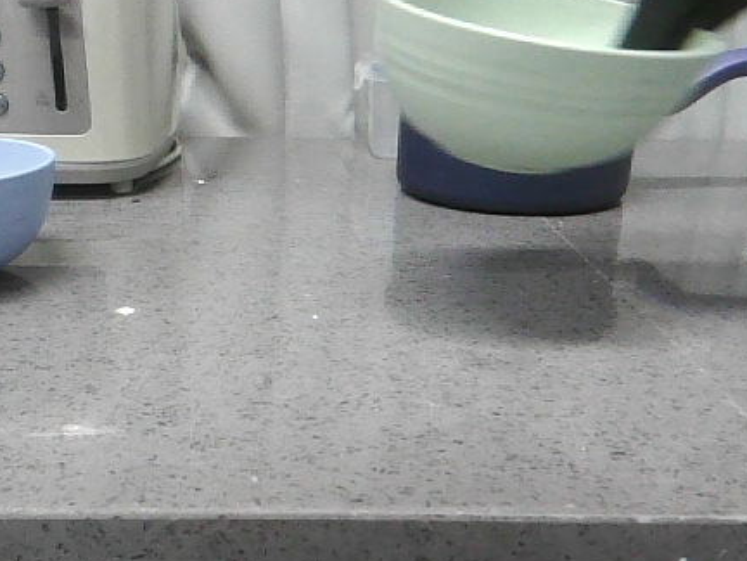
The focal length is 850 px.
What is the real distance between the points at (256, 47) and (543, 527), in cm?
70.5
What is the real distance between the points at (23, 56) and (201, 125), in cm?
35.6
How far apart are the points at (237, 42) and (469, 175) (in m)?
0.390
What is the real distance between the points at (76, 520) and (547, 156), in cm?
21.2
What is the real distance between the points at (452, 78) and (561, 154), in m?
0.049
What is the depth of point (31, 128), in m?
0.556
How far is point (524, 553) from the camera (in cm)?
24.7
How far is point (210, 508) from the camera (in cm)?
24.4
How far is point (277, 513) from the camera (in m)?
0.244
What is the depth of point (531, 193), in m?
0.535
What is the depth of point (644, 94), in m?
0.295
